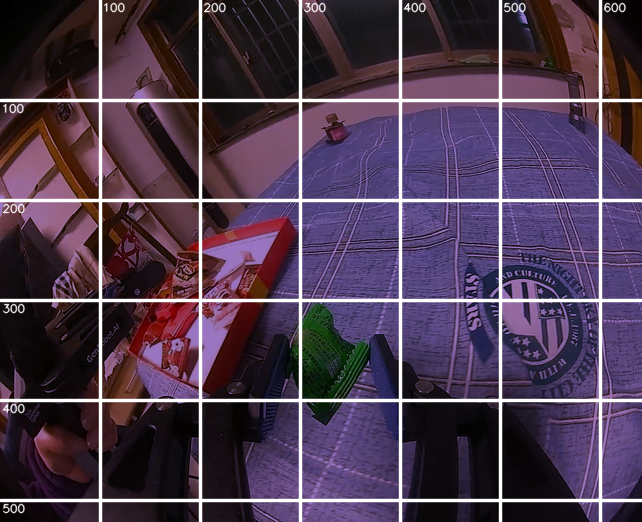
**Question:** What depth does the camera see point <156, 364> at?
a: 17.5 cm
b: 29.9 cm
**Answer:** b

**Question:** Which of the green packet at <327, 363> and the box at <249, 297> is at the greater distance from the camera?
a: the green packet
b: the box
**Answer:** b

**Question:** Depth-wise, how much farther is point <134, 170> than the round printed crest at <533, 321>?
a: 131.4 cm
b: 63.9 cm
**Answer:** a

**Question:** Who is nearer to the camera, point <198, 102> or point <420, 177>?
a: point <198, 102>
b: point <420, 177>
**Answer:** b

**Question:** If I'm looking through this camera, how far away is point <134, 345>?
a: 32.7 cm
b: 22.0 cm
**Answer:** a

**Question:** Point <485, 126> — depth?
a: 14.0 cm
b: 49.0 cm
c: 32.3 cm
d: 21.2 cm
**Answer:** c

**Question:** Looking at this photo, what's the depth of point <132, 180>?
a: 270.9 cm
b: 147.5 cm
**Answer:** b

